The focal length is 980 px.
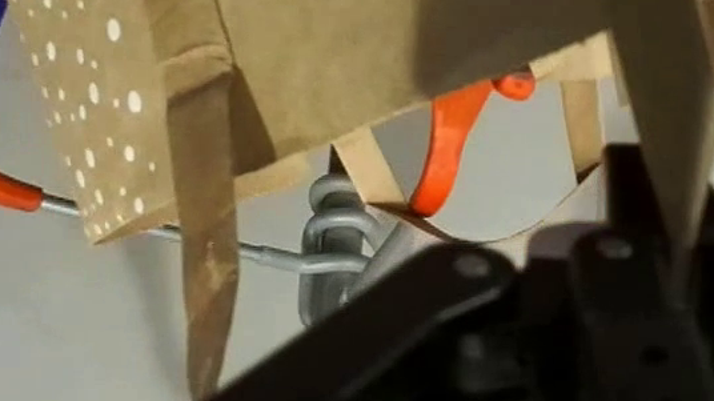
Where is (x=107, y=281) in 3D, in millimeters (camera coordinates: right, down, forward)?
(-217, 70, 902)

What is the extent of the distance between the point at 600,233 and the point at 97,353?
2.569ft

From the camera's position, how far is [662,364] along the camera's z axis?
0.318ft

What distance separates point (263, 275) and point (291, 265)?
21.7 cm

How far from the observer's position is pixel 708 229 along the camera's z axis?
0.454ft

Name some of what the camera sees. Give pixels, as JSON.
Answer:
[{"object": "orange hook", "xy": [448, 141]}]

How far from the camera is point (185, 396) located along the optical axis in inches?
32.33

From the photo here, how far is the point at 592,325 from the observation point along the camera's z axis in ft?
0.35

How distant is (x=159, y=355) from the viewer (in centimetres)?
84.7

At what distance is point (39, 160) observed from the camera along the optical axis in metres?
1.00

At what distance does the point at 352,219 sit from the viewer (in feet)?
2.19

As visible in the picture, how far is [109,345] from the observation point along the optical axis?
34.16 inches

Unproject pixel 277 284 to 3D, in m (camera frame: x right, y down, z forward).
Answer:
(-0.065, 0.070, 0.849)
